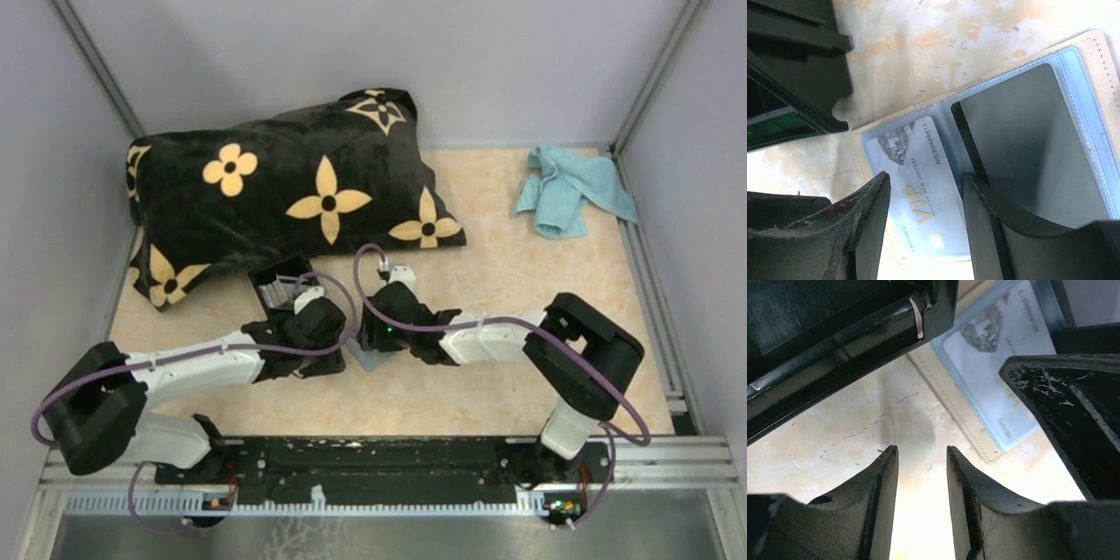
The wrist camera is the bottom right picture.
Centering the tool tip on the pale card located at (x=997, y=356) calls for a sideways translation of 1.7 inches right.
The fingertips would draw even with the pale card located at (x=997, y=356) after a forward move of 1.5 inches.
